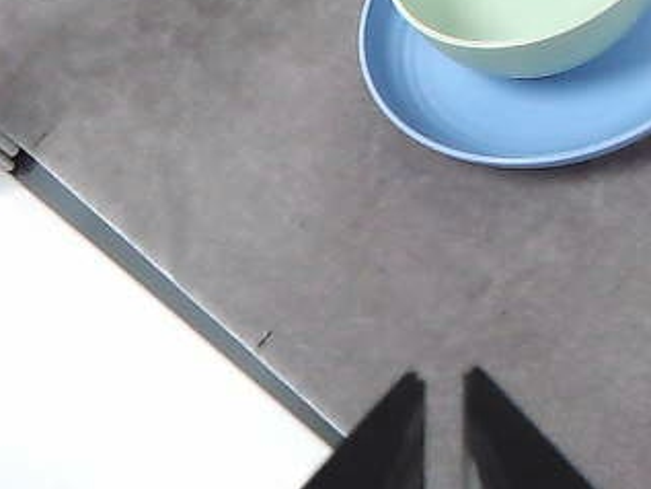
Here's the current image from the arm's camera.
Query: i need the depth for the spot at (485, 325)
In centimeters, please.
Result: 39.2 centimeters
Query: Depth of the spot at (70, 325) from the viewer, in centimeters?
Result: 48.9 centimeters
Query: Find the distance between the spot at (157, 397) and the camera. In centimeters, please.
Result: 44.7 centimeters
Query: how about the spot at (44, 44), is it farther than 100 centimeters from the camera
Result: No
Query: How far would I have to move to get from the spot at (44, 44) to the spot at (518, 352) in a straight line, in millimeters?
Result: 387 millimeters
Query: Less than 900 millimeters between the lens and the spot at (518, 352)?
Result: Yes
